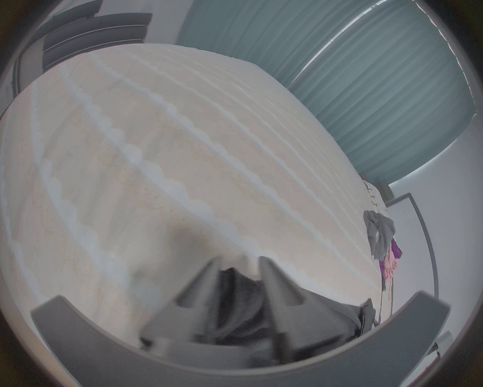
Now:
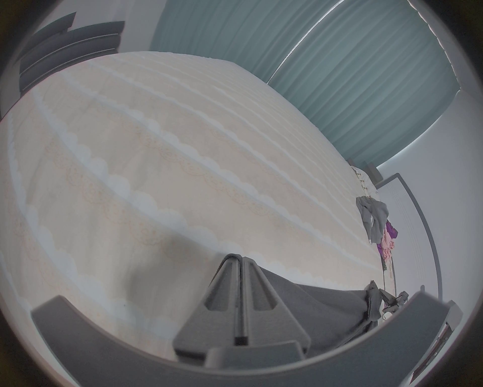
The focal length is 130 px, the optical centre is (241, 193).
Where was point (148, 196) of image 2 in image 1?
[157, 166]
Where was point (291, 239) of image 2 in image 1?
[290, 234]
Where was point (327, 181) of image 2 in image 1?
[335, 187]
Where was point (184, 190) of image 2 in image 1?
[190, 167]
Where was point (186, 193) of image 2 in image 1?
[192, 170]
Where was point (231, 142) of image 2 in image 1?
[242, 133]
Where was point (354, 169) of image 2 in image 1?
[366, 184]
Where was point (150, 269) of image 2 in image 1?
[145, 231]
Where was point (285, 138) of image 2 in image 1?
[297, 139]
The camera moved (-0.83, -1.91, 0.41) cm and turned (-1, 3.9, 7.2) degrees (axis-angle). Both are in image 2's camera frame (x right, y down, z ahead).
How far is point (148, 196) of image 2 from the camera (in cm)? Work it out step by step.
In image 1: (157, 166)
Lens distortion: too large to triangulate
Depth ≈ 9.7 cm
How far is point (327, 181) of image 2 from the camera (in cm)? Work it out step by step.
In image 1: (335, 187)
Lens distortion: too large to triangulate
Depth ≈ 35.4 cm
